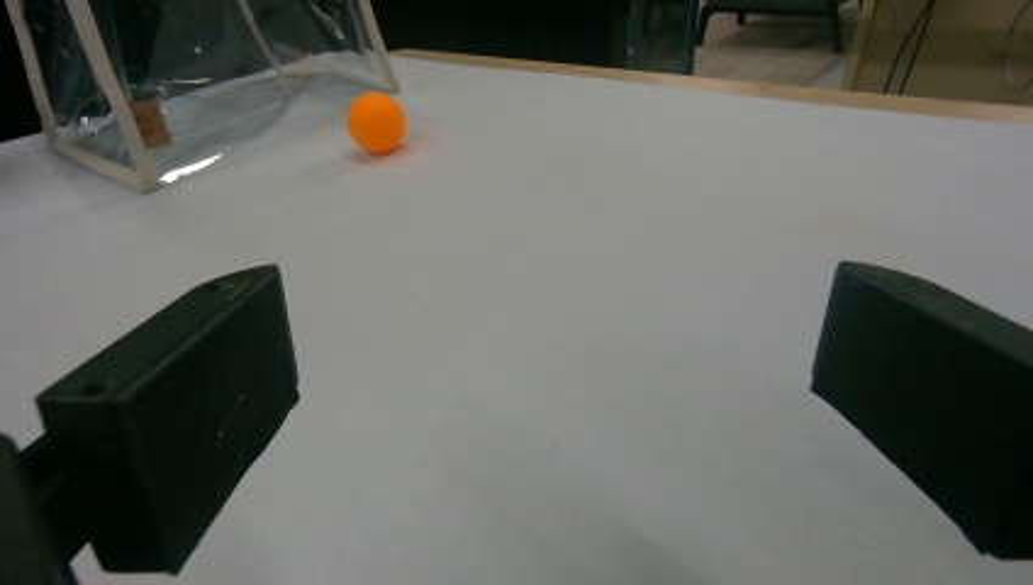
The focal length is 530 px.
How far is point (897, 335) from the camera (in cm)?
7.5
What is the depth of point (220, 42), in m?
0.56
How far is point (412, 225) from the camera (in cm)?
29.0
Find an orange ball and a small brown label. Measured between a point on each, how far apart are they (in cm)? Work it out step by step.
Orange ball: at (373, 120), depth ≈ 35.8 cm
Small brown label: at (149, 115), depth ≈ 35.8 cm
Offset in the image plane ≈ 15.3 cm
Depth offset = 35.8 − 35.8 = 0.0 cm
Distance = √(offset in the image plane² + depth offset²) = √(15.3² + 0.0²) = 15.3 cm
